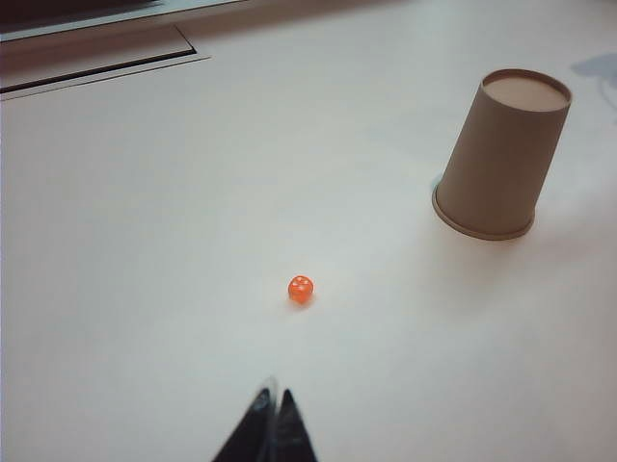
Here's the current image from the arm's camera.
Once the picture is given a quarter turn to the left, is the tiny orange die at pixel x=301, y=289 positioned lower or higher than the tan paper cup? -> lower
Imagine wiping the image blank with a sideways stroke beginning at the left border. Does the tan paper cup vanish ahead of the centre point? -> no
